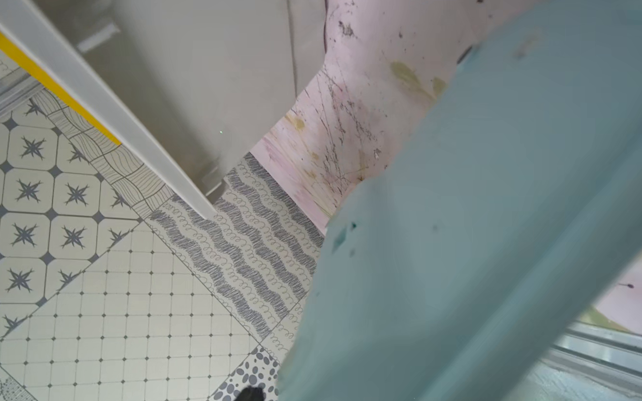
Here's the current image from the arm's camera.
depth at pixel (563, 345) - 272 millimetres
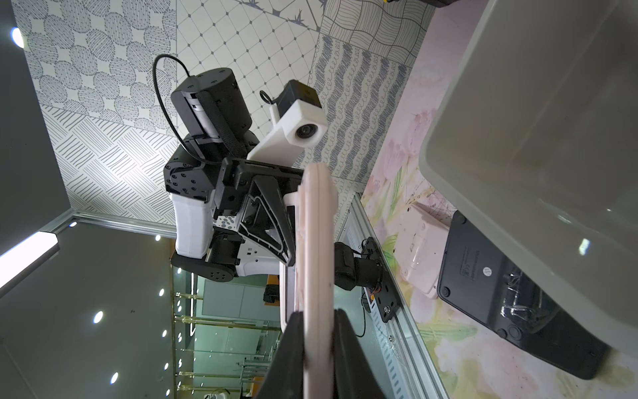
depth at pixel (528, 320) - 211 millimetres
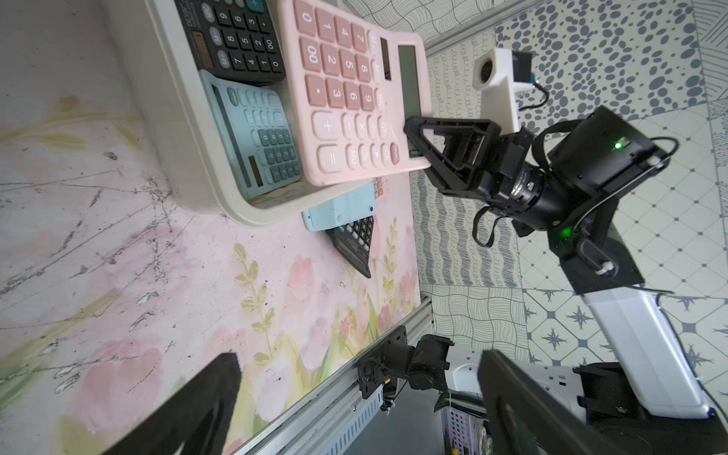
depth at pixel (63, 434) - 200 millimetres
